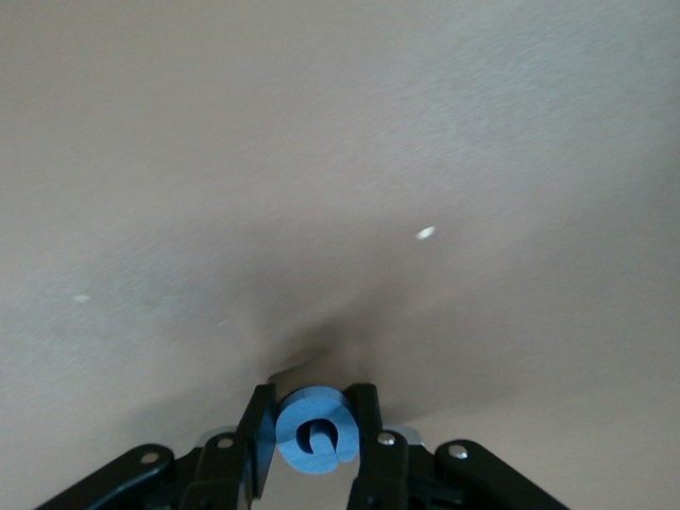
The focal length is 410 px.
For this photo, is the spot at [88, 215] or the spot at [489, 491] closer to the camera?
the spot at [489, 491]
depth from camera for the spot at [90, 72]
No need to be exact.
15 centimeters
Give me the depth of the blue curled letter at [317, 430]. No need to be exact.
15 centimeters
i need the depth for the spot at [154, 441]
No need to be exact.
17 centimeters
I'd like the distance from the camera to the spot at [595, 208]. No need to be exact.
15 centimeters
